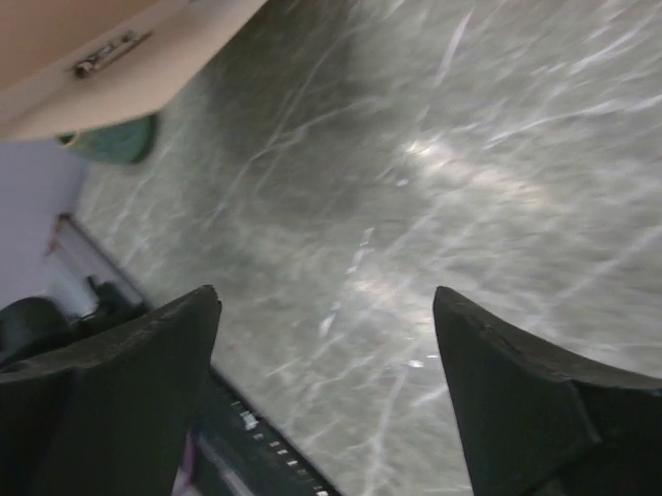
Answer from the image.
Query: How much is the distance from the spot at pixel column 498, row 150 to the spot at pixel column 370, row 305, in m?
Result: Measured in 3D, the distance from the spot at pixel column 498, row 150 to the spot at pixel column 370, row 305 is 0.153 m.
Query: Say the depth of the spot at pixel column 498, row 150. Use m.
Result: From the viewpoint of this photo, the spot at pixel column 498, row 150 is 0.287 m away.
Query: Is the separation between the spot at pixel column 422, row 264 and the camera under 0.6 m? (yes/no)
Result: Yes.
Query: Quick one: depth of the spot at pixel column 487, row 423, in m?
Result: The spot at pixel column 487, row 423 appears at a camera distance of 0.098 m.
